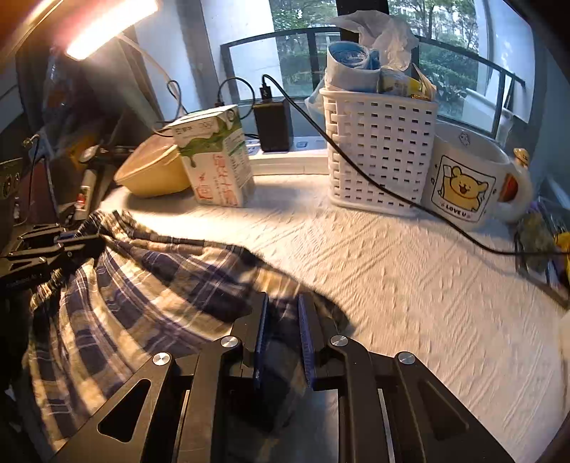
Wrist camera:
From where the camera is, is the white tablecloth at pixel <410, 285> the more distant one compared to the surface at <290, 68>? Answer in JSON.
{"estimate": false}
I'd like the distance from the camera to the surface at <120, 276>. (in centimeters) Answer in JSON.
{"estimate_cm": 14.3}
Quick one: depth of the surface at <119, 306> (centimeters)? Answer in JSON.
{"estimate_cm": 12.8}
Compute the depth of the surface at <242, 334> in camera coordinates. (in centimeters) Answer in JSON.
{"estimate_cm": 8.6}
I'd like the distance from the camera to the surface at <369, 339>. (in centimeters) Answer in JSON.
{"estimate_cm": 12.3}
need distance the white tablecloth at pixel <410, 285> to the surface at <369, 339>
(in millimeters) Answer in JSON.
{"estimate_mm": 54}
